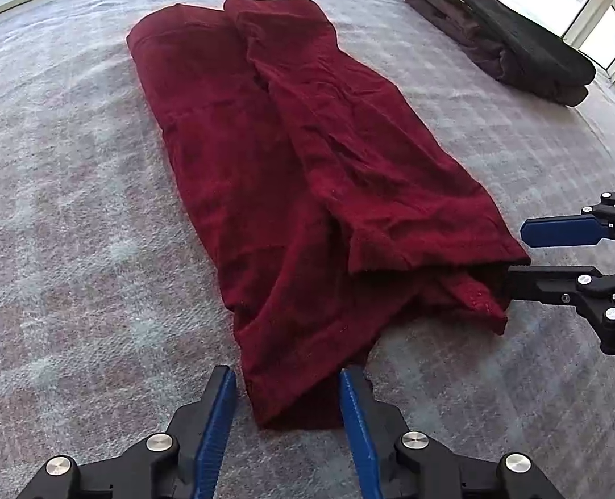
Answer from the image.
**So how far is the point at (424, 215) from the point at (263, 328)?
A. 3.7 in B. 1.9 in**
A

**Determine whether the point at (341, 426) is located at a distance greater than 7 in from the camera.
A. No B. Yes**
A

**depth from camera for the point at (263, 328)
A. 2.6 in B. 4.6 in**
B

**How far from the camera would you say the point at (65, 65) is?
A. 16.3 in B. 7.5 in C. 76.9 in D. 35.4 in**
B

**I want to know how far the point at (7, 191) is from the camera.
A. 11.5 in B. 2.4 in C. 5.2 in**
C

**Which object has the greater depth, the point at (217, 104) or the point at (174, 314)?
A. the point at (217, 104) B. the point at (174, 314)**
A

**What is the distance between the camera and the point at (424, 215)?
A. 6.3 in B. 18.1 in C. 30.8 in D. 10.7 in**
A

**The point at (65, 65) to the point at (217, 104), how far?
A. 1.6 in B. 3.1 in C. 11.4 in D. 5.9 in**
D

